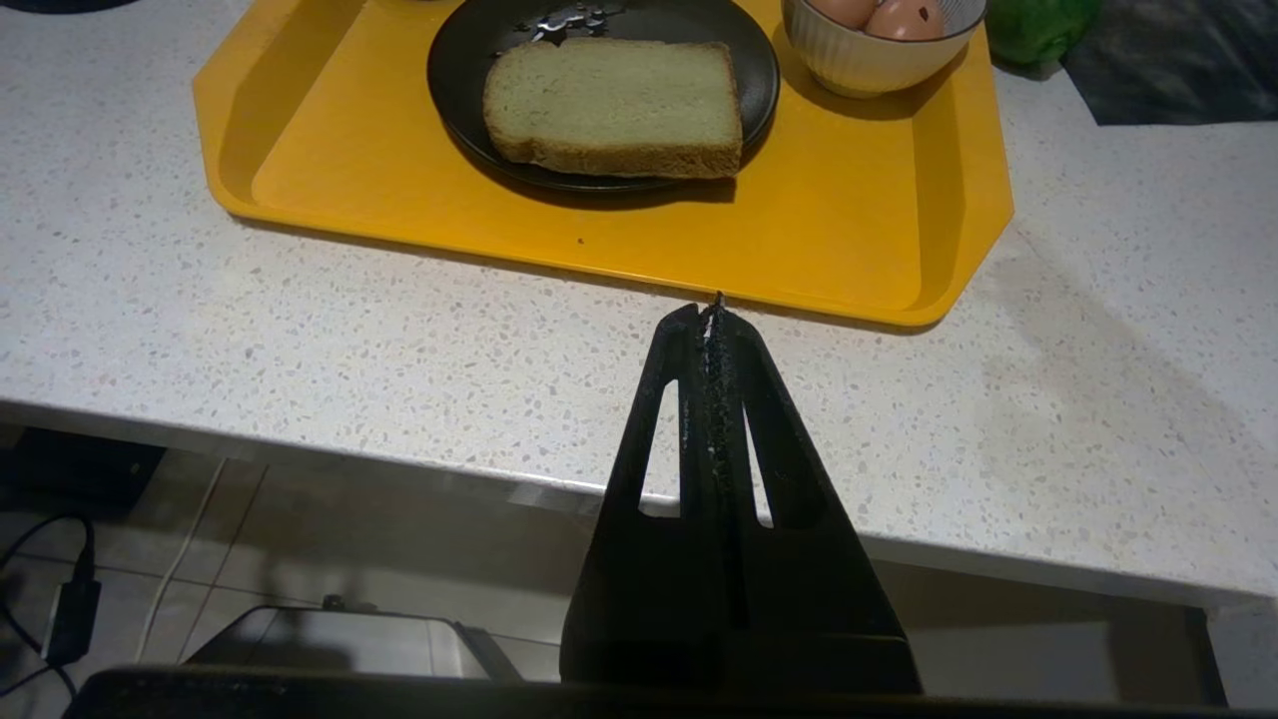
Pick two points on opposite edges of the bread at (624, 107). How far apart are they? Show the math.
Actual size ≈ 12.8 cm
Opposite edges: (483, 104), (738, 110)
Apparent size = sqrt((738 - 483)^2 + (110 - 104)^2) = 255 px
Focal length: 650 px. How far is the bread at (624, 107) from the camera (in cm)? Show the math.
Distance from the camera = focal length * actual size / apparent size = 650 * 12.8 / 255 = 32.6 cm
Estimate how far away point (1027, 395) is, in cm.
30.0
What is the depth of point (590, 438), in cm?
27.7
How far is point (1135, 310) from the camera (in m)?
0.328
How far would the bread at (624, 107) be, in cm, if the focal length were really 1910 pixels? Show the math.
Distance from the camera = focal length * actual size / apparent size = 1910 * 12.8 / 255 = 95.9 cm
